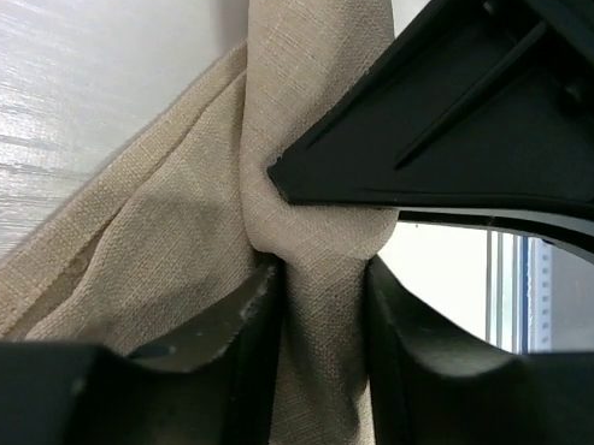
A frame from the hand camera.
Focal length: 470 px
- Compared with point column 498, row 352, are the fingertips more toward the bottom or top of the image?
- top
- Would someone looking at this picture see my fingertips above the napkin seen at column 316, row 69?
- no
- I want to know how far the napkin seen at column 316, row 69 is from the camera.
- 13.0 cm
